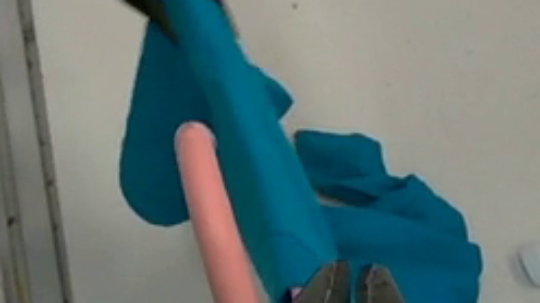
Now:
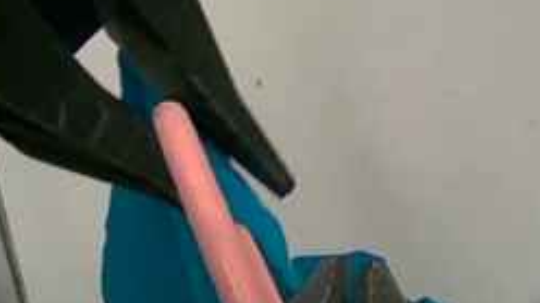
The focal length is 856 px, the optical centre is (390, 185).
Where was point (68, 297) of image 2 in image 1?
[91, 165]
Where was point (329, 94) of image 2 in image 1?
[358, 30]
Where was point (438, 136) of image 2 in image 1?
[450, 87]
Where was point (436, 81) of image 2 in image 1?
[456, 38]
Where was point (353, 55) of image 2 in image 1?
out of view
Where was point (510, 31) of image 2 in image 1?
[529, 7]
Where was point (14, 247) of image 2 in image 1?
[44, 110]
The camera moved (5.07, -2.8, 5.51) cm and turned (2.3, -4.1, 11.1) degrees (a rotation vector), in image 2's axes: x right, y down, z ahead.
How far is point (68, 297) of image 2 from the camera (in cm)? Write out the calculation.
Match in image 1: (91, 165)
Lens distortion: small
Without the rotation = (91, 165) rotated by (-2.3, 4.1, -11.1) degrees = (162, 250)
Shift in x = 162 - 68 = 94 px
Pixels from centre = 162 - 390 = -228 px
Depth = (focal length * move right - pixels from centre * move ahead) / shift = (856 * 5.07 - (-228) * 5.51) / 94 = (4339.92 - (-1256.28)) / 94 = 5596.2 / 94 = 59.5 cm
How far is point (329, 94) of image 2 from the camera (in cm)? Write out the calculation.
Match in image 1: (358, 30)
Lens distortion: small
Without the rotation = (358, 30) rotated by (-2.3, 4.1, -11.1) degrees = (393, 68)
Shift in x = 393 - 329 = 64 px
Pixels from centre = 393 - 390 = 3 px
Depth = (focal length * move right - pixels from centre * move ahead) / shift = (856 * 5.07 - 3 * 5.51) / 64 = (4339.92 - 16.53) / 64 = 4323.39 / 64 = 67.6 cm
